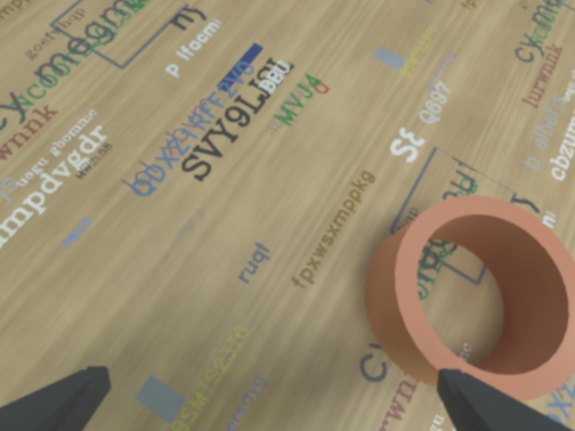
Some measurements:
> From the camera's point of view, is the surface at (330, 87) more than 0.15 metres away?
Yes
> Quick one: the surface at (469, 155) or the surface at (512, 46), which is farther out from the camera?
surface at (512, 46)
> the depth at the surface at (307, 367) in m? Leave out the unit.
0.203
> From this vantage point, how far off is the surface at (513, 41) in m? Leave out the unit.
0.301
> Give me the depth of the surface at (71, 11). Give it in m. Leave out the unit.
0.264
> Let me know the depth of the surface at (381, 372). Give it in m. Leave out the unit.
0.206
